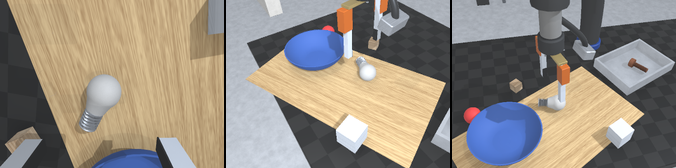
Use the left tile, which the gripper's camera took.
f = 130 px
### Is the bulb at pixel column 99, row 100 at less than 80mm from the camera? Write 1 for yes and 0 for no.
0

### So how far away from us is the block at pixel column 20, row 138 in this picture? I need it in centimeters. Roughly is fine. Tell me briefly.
The block at pixel column 20, row 138 lies at roughly 18cm from the camera.

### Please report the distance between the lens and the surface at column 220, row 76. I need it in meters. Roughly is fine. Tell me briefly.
The camera sees the surface at column 220, row 76 at a depth of 0.18m.

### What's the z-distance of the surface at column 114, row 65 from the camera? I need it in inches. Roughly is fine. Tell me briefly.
From the lens, the surface at column 114, row 65 is about 7in away.

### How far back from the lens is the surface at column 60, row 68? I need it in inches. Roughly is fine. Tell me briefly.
From where the picture was taken, the surface at column 60, row 68 is about 7in away.

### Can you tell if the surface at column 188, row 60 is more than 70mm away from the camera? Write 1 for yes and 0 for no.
1

